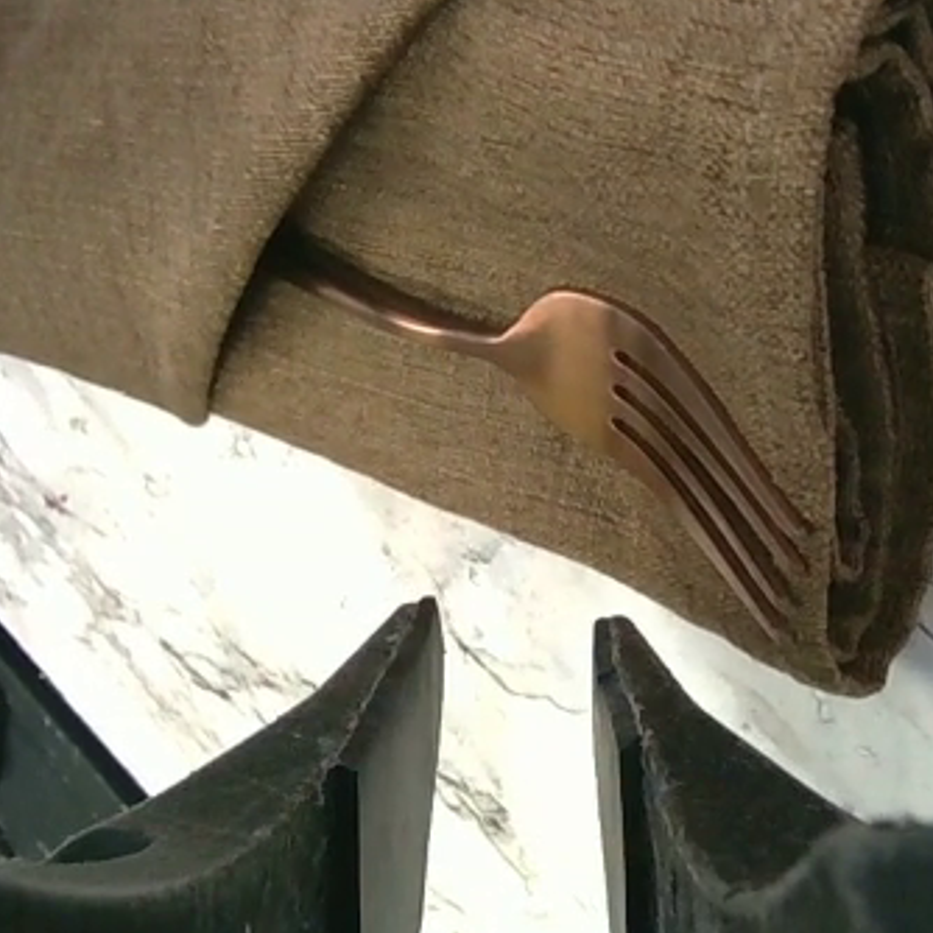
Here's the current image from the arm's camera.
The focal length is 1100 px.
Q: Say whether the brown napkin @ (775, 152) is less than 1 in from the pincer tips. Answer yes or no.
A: No.
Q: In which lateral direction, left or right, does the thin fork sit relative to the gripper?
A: Right.
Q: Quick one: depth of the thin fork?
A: ~5.8 in.
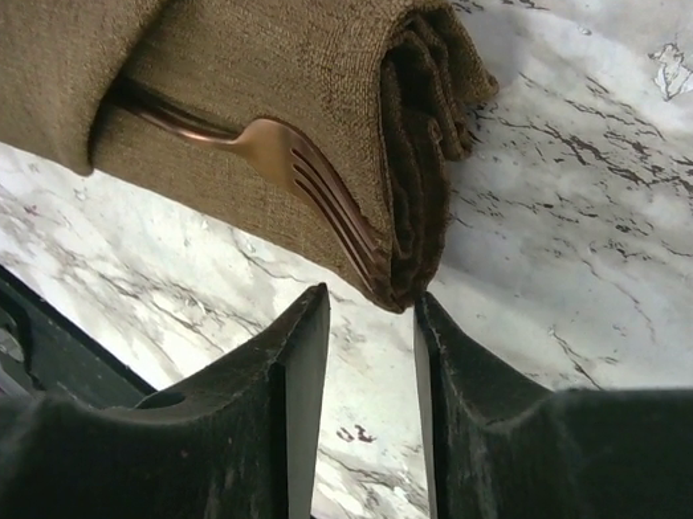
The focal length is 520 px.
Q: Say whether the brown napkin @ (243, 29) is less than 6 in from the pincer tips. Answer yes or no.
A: Yes.
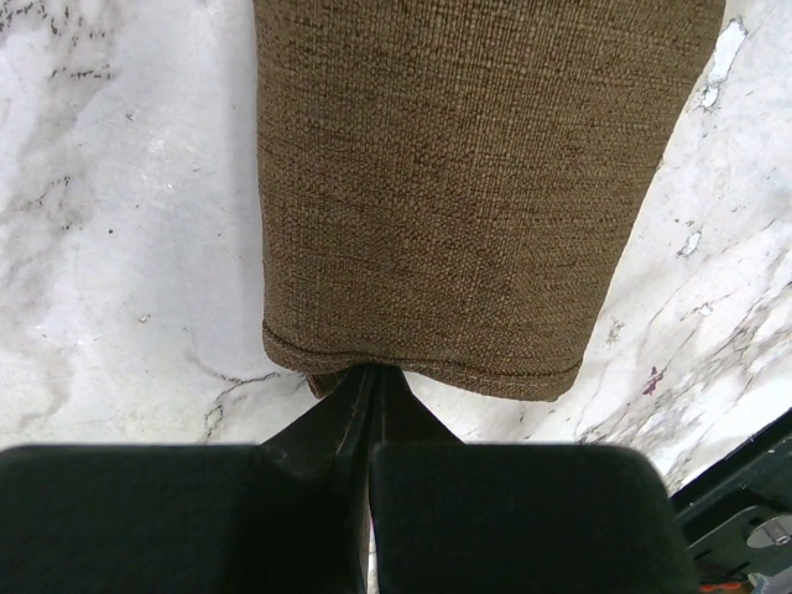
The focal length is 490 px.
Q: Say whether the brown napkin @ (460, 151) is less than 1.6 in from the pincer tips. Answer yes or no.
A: No.
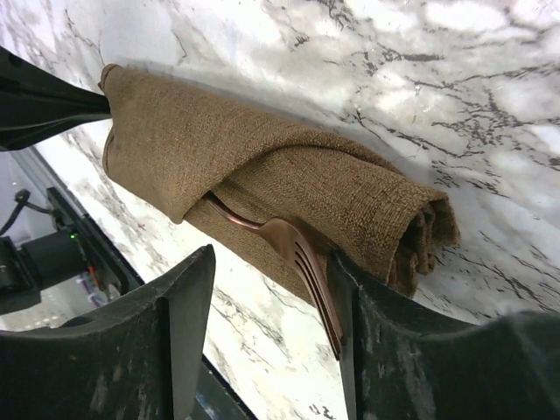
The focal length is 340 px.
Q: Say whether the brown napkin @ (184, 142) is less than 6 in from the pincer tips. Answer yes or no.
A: Yes.
